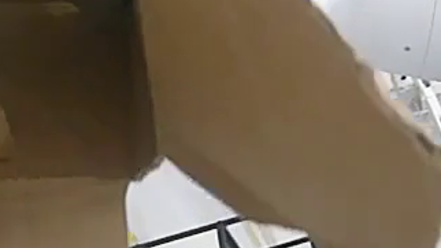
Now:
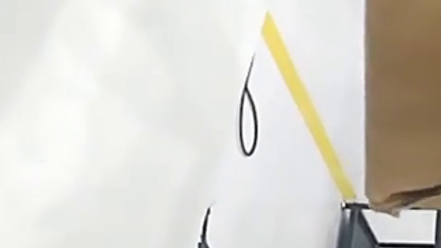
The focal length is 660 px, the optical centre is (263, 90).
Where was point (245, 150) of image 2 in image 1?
hidden
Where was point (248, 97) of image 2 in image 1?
out of view
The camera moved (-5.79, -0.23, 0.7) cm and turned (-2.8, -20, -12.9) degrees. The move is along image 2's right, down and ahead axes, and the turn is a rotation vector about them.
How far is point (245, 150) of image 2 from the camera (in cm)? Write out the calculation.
Match in image 1: hidden, so can't triangulate
Depth ≈ 190.8 cm
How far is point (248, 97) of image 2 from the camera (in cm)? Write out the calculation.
Match in image 1: out of view, so can't triangulate
Depth ≈ 195.0 cm
